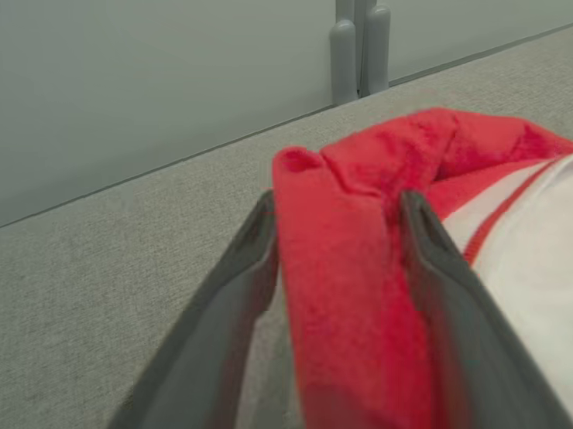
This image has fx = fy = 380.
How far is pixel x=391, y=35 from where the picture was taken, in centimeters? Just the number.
52.6
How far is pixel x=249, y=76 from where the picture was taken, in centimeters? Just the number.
50.7
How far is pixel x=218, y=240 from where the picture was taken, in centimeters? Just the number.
20.0
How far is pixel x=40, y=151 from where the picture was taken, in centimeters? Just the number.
47.5
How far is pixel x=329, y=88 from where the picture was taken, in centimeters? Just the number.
54.7
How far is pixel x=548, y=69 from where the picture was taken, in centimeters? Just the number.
23.8
